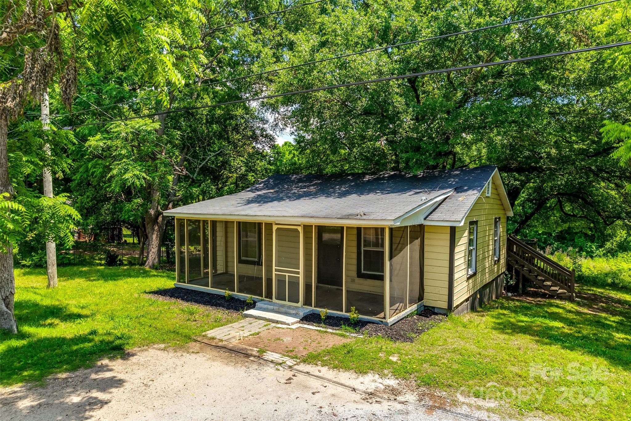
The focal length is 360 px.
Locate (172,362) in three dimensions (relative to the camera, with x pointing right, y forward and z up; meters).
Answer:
(-2.50, 6.19, -2.65)

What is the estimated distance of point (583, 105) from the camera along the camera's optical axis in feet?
42.2

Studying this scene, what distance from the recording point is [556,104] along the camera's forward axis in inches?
521

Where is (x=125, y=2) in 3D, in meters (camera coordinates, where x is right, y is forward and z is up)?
(-2.76, 5.15, 3.01)

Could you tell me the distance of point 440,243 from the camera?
347 inches

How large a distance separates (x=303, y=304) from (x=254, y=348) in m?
2.45

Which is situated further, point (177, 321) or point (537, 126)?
point (537, 126)

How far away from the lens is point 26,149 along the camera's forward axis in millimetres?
7770

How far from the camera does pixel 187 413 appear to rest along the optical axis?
15.1 ft

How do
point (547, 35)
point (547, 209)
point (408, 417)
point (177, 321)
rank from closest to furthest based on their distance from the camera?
point (408, 417) → point (177, 321) → point (547, 35) → point (547, 209)

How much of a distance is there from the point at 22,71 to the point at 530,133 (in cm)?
1464

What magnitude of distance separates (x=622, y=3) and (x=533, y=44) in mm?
2586

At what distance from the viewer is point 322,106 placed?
13.6m

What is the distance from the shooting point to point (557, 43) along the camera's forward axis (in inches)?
476

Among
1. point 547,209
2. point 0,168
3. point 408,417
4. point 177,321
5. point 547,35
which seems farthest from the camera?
point 547,209

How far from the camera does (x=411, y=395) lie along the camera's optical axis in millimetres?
5109

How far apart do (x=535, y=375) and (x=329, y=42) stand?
43.3ft

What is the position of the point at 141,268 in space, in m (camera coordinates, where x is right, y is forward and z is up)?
(-7.71, 15.77, -2.58)

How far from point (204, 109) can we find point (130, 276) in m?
7.86

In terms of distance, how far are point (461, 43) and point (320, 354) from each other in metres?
11.6

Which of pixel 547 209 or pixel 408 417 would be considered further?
pixel 547 209

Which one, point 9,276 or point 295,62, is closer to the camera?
point 9,276

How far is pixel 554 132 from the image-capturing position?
1327cm
